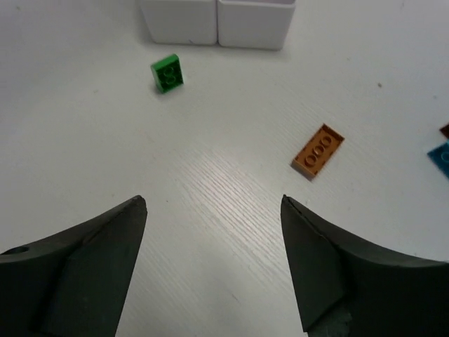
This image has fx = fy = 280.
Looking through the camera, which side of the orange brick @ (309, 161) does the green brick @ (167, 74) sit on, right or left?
left

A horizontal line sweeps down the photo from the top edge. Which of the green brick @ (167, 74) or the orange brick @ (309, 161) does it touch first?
the green brick

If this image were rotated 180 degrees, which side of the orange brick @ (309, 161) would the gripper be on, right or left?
right

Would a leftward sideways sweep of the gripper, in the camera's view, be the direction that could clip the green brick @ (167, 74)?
yes

